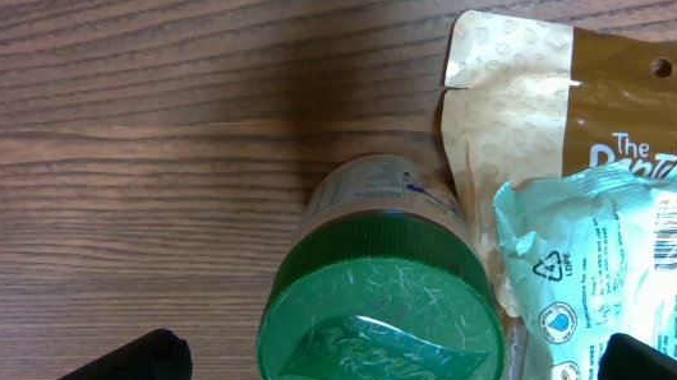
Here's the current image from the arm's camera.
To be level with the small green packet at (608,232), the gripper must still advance 4 cm.
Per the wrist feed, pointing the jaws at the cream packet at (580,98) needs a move up.
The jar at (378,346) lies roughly 1 cm from the fingertips.
